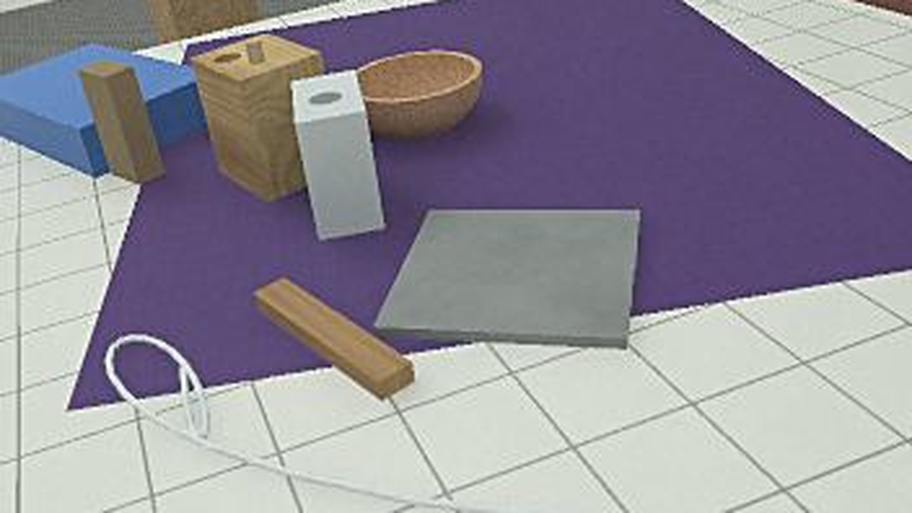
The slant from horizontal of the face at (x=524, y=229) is 0°.
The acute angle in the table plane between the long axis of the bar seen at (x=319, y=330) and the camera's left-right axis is 49°.
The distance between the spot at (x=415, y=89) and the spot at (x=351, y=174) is 17.6 centimeters.
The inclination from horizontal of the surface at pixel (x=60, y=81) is 0°.
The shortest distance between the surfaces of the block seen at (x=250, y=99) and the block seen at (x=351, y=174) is 0.7 centimeters.
